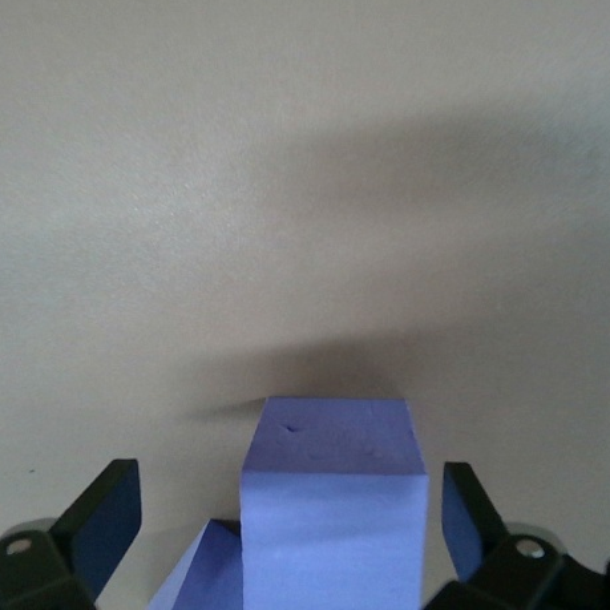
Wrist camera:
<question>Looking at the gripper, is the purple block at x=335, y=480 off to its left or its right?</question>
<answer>right</answer>
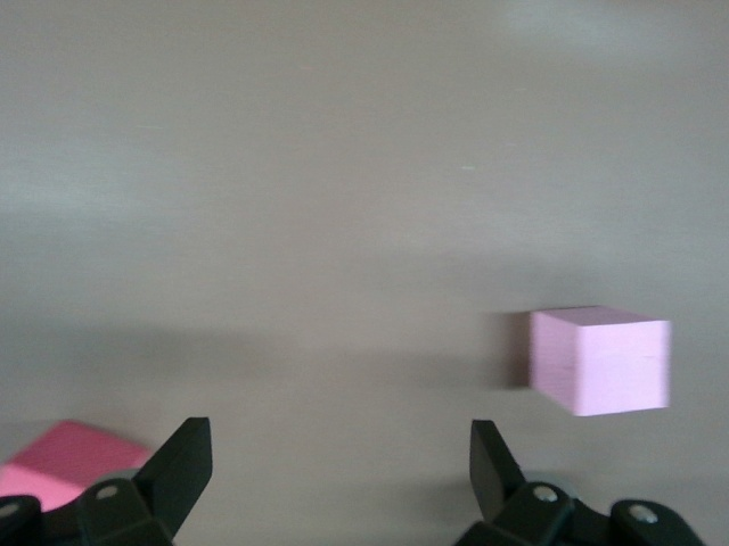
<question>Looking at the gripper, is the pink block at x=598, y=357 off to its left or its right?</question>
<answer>right</answer>
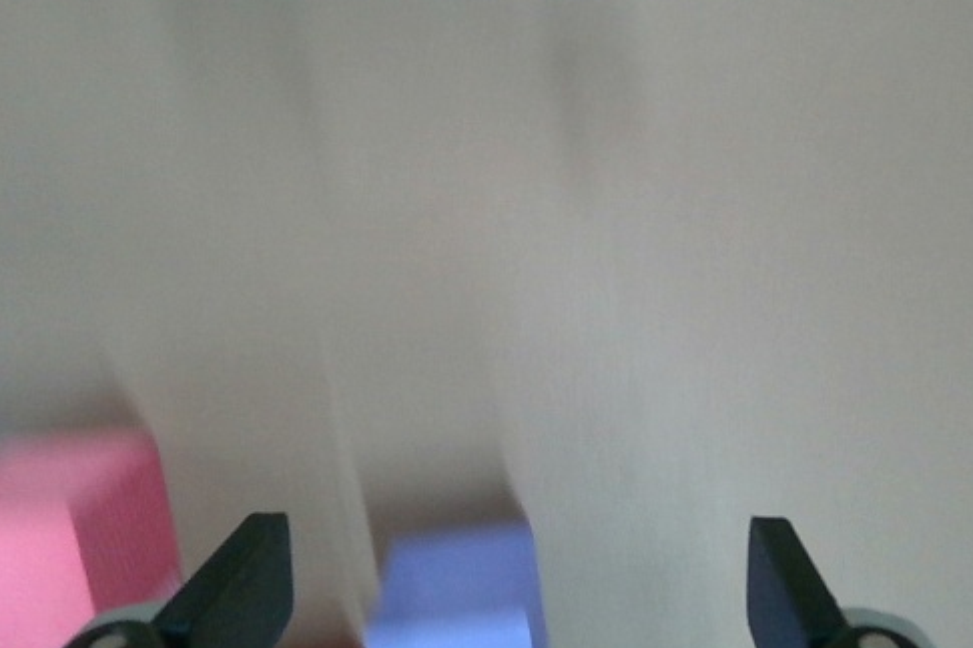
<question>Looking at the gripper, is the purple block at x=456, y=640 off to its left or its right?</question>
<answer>left</answer>
